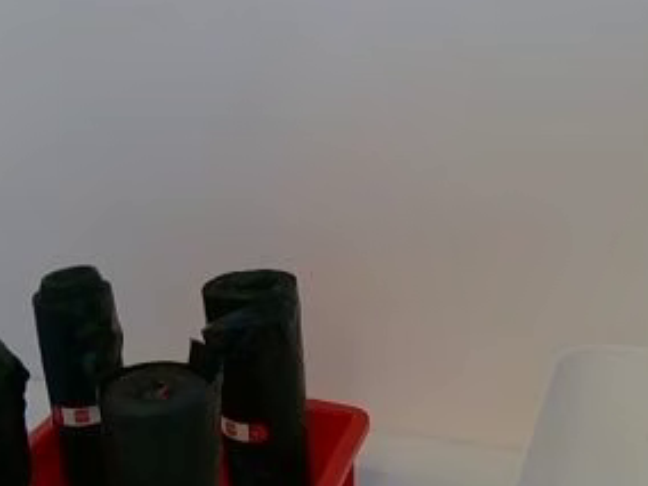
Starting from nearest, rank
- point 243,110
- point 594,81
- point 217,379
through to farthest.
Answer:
1. point 217,379
2. point 594,81
3. point 243,110

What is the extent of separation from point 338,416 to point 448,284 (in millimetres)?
117

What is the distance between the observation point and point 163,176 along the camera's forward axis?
0.608 metres

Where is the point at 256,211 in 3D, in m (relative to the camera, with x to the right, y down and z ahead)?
(-0.044, -0.020, 0.595)

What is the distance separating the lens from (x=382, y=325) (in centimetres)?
59.4

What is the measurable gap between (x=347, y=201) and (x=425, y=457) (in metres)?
0.176

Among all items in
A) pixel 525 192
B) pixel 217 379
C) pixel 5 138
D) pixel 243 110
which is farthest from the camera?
pixel 5 138

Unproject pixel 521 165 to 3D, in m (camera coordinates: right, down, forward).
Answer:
(0.116, -0.045, 0.529)

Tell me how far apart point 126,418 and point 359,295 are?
11.04 inches

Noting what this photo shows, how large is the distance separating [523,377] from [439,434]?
2.95 inches

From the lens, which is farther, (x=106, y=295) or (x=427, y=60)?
(x=427, y=60)

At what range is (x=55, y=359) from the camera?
1.501ft

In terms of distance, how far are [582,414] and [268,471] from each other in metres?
0.170

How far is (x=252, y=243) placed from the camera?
60.4cm

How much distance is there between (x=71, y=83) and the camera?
607mm

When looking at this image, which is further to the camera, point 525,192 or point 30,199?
point 30,199

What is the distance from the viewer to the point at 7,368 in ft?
1.232

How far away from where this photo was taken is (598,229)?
52.7 cm

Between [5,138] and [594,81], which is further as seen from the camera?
[5,138]

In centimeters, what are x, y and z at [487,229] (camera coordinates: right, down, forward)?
(10.0, -0.8, 54.9)

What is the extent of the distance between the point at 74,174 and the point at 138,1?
0.429 ft

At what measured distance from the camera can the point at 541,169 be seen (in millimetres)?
526

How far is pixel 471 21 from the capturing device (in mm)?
513
